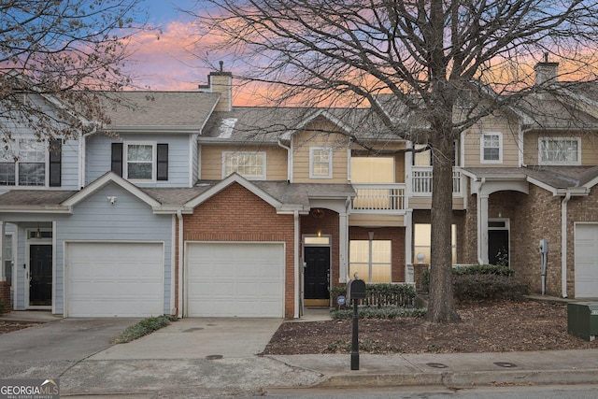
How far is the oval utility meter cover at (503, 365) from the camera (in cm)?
978.1
